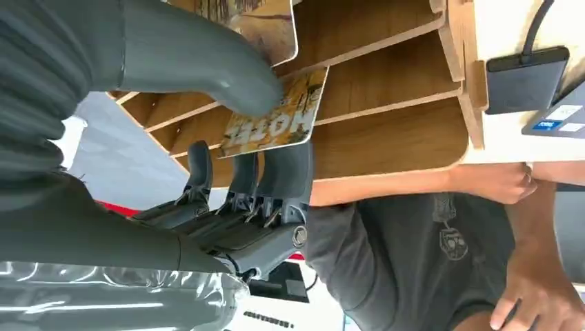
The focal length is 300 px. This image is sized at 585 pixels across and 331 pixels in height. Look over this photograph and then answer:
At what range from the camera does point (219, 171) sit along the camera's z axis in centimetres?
29.4

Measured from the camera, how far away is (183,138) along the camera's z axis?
0.957ft

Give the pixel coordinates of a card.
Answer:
(276, 121)

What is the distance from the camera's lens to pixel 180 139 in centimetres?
29.3
